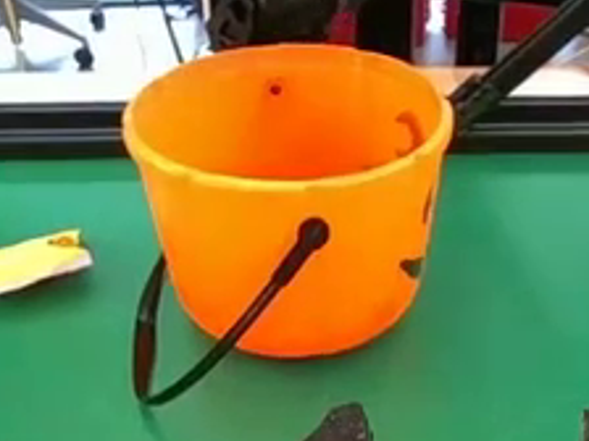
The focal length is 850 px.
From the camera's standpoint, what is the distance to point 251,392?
47.9cm

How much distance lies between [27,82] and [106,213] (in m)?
0.252

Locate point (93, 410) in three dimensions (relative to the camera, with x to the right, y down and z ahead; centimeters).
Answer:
(-11.1, 10.6, 47.5)

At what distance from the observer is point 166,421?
465mm

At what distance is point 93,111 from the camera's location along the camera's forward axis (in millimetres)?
755

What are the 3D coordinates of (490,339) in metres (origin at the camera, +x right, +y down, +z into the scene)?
(0.119, 0.073, 0.505)

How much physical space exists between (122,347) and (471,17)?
89.2 cm

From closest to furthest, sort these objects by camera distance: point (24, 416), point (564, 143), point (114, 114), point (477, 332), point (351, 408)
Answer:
point (351, 408)
point (24, 416)
point (477, 332)
point (564, 143)
point (114, 114)

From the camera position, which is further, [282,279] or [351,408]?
[282,279]

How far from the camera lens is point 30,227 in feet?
2.082

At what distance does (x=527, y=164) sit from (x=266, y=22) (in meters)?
0.234

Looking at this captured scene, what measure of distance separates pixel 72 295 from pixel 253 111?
0.167m

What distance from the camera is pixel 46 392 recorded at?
489 millimetres

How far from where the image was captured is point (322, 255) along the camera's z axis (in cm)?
43.2

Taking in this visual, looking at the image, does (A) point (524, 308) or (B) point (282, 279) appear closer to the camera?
(B) point (282, 279)

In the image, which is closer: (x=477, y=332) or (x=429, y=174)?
(x=429, y=174)

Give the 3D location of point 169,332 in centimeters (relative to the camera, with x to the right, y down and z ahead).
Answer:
(-7.6, 6.9, 52.7)

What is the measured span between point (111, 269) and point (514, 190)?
30.3cm

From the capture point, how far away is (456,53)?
49.39 inches

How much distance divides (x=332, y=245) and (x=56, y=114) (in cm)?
40.7

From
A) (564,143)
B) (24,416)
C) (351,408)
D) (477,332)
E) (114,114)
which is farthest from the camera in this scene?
(114,114)

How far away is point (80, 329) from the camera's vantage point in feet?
1.757

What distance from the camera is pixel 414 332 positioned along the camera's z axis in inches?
20.30
